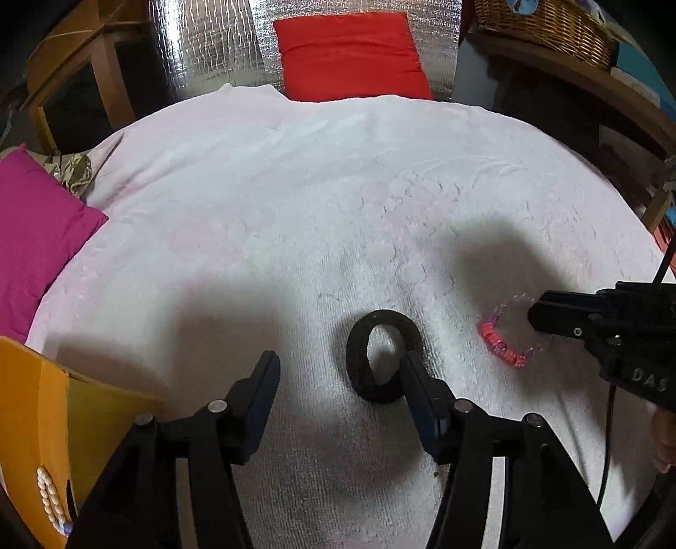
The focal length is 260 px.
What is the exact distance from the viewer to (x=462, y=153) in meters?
0.26

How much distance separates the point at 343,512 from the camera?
0.284 feet

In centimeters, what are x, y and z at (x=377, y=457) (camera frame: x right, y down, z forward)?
(1.9, 7.8, 10.2)

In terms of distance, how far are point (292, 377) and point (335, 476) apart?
5.6cm

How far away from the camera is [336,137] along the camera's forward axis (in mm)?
292

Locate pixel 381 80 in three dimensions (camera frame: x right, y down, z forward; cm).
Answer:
(11.1, -53.6, 49.7)

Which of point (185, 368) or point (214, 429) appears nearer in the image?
point (214, 429)

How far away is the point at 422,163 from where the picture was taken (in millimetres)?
237

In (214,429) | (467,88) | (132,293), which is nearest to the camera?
(214,429)

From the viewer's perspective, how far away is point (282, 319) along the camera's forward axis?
14.9 centimetres

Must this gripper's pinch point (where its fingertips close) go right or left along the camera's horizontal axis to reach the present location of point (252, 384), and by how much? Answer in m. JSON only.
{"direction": "left", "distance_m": 0.032}

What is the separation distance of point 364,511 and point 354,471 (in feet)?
0.07

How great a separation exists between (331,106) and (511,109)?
86.4 centimetres

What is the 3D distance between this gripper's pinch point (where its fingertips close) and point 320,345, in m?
0.01

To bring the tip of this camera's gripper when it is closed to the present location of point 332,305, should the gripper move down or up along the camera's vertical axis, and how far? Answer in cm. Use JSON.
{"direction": "up", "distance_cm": 2.6}

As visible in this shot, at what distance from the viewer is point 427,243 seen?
17.3 centimetres

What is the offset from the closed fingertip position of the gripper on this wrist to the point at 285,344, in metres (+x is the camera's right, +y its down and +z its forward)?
(-0.029, -0.005, 0.009)

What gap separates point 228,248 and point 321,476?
166 millimetres

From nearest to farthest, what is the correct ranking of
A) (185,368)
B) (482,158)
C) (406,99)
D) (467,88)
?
(185,368), (482,158), (406,99), (467,88)

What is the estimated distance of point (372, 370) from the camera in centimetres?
12.8

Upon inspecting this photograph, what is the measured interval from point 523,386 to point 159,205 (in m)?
0.38

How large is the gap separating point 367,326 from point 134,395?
126 millimetres

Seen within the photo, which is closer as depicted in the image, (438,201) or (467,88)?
(438,201)

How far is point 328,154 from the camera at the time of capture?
0.26 metres

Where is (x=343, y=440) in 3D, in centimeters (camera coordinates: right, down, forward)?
(0.3, 7.1, 10.9)

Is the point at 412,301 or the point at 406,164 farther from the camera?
the point at 406,164

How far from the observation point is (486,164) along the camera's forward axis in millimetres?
240
